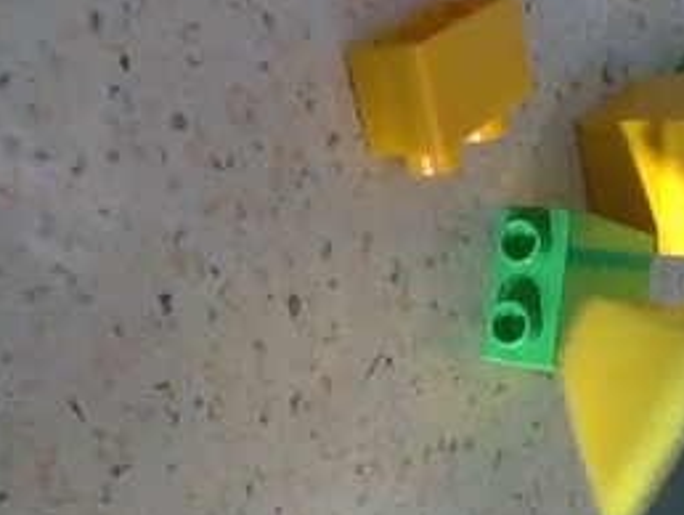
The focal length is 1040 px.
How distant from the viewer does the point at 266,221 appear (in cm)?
16.5

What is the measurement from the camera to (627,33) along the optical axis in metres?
0.26

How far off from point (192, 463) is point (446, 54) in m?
0.08

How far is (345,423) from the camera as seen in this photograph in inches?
7.23

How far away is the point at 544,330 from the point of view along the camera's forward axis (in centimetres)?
20.6

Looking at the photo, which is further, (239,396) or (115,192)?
(239,396)

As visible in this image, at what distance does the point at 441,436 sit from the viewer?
206 mm

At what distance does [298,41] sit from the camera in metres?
0.17

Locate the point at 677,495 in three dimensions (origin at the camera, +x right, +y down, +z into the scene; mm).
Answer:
(47, 34, 159)

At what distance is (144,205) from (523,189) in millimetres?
102

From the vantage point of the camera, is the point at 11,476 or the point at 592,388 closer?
the point at 11,476

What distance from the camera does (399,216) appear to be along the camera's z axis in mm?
191

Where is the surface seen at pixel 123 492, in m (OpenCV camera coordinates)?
(-0.031, 0.033, 0.146)

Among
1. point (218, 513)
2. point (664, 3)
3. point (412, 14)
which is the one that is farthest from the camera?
point (664, 3)

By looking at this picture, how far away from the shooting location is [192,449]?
0.16 metres

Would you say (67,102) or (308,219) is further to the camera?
(308,219)

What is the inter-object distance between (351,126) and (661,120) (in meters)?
0.08

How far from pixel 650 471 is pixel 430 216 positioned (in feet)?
0.20

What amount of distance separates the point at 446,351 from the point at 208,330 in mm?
64

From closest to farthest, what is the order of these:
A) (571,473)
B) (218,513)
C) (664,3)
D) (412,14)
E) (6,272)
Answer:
(6,272)
(218,513)
(412,14)
(571,473)
(664,3)

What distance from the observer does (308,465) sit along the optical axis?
0.580 ft

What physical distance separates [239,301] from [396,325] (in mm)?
41

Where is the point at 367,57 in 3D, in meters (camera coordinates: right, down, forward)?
(0.004, -0.033, 0.174)
